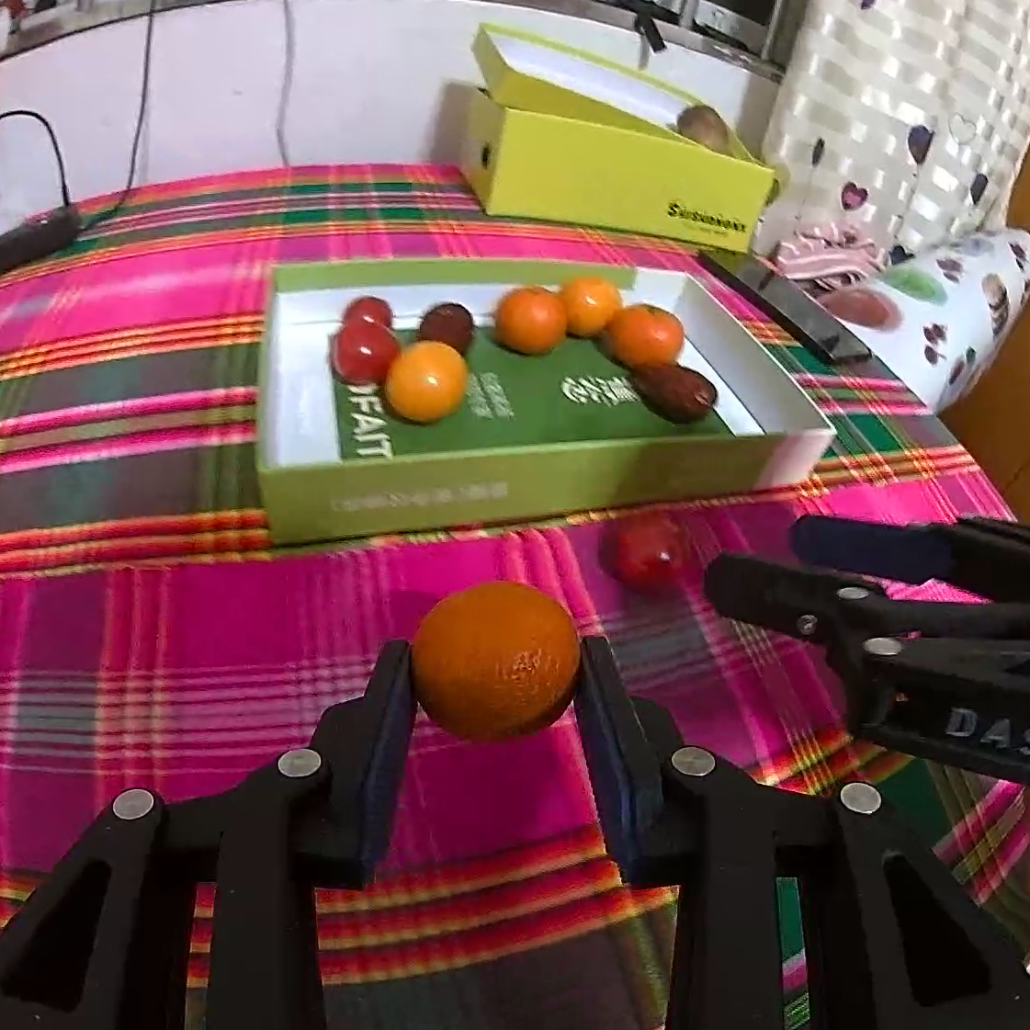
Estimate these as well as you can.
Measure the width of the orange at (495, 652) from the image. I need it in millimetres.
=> 34 millimetres
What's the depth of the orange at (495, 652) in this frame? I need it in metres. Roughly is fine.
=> 0.11 metres
